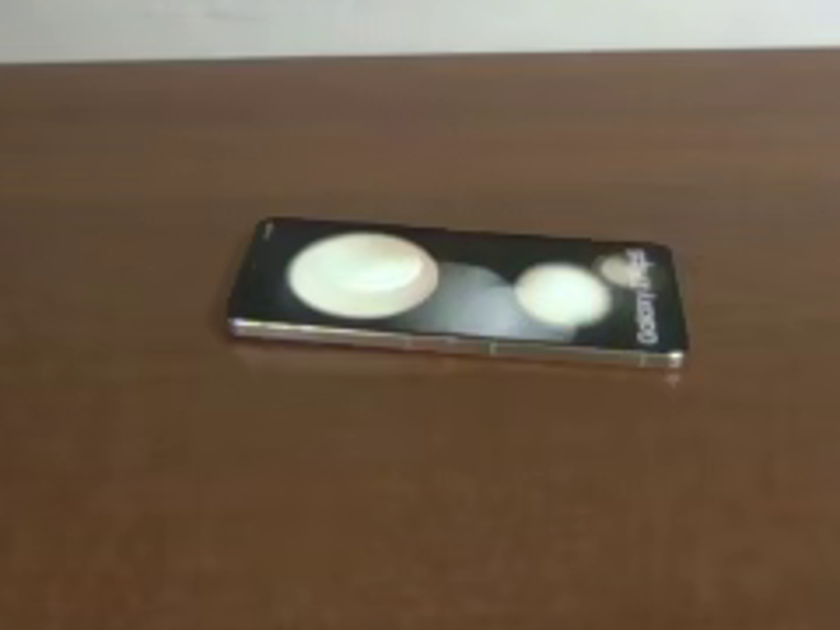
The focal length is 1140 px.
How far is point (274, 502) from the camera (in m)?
0.346
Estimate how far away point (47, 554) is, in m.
0.329
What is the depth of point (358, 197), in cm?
50.4
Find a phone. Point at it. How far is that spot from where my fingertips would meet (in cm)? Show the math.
Where the fingertips would meet: at (358, 603), depth ≈ 9.5 cm
Phone: at (362, 285), depth ≈ 43.9 cm
Ahead = object depth - fingertip depth = 43.9 - 9.5 = 34.4 cm
Right of the fingertips ≈ -0.2 cm
Down from the fingertips ≈ -0.1 cm
Straight-line distance = √(ahead² + right² + down²) = √(34.4² + (-0.2)² + (-0.1)²) = 34.4 cm
